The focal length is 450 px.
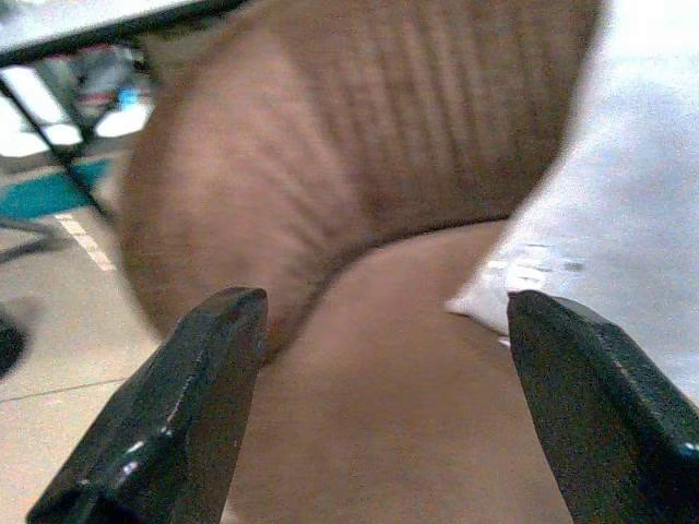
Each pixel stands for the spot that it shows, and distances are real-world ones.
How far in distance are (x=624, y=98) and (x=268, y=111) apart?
375mm

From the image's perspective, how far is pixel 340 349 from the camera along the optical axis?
21.56 inches

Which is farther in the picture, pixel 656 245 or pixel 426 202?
pixel 426 202

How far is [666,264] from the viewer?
371 millimetres

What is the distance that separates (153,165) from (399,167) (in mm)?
307

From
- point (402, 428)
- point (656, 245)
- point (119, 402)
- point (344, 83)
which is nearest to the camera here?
point (119, 402)

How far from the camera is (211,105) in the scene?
0.499 metres

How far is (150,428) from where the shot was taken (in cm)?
5.8

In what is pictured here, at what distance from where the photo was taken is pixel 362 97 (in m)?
0.566

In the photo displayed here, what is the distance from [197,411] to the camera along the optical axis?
0.063 m

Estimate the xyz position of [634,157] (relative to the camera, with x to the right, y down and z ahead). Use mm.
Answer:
(248, -93, 393)

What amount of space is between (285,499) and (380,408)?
132 millimetres

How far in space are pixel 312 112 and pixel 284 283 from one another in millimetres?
217

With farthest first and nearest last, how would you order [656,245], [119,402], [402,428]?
[402,428], [656,245], [119,402]

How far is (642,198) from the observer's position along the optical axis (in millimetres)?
384

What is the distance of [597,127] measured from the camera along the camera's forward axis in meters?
0.425

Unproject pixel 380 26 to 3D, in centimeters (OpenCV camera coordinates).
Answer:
(3.2, -29.3, 55.0)

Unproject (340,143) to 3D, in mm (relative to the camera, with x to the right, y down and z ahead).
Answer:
(-19, -154, 577)

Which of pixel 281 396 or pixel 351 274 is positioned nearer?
pixel 281 396

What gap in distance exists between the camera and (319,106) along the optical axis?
55.8cm

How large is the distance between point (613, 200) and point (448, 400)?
250mm

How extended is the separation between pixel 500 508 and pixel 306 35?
555mm

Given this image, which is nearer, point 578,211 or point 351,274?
point 578,211
